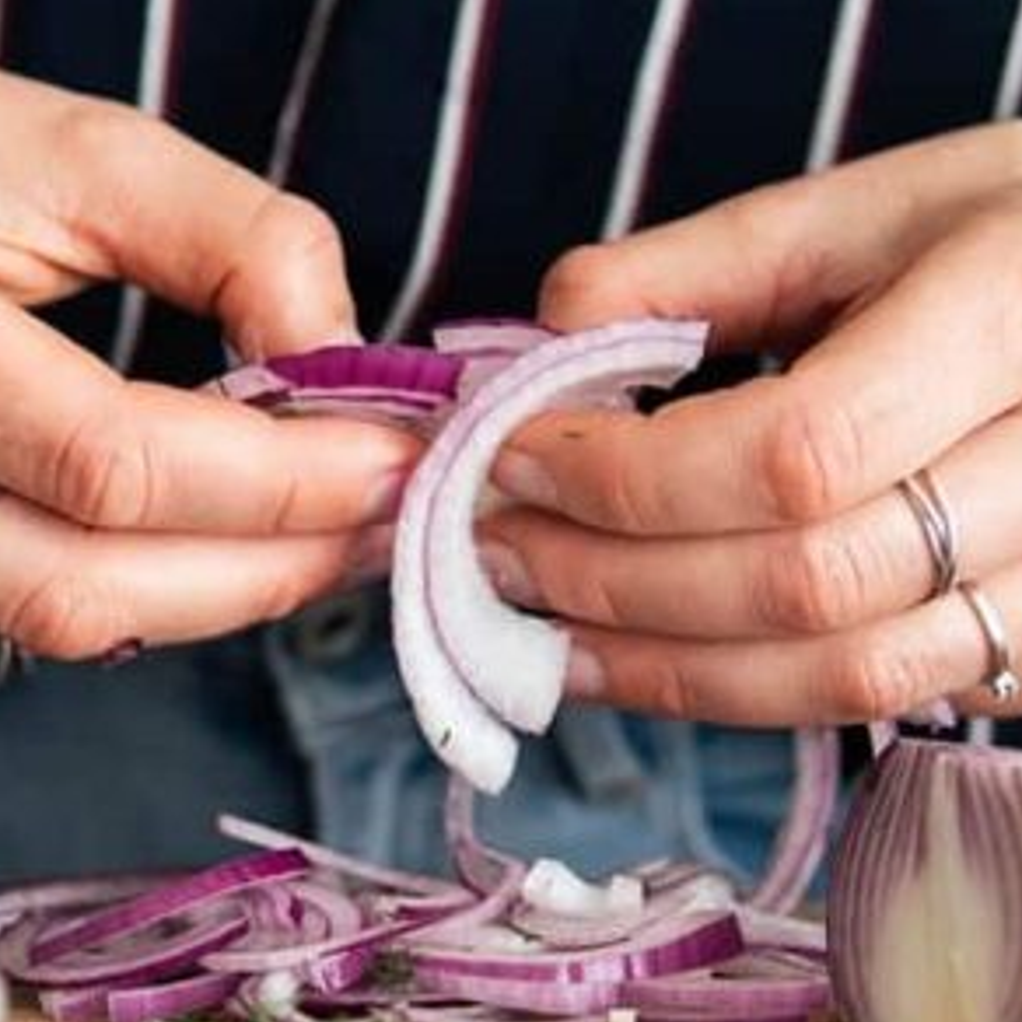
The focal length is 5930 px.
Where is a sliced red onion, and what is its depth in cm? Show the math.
Position in the image: (456, 565)
Edge pixels: (432, 743), (579, 334)
Size in the image = √((579 - 432)² + (743 - 334)²) = 435 px
True size ≈ 7.7 cm
Distance from the camera = focal length × true size / size in the image = 5930 × 7.7 / 435 = 105.0 cm
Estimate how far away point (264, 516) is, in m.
1.049
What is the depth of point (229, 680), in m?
1.212
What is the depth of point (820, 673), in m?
1.065
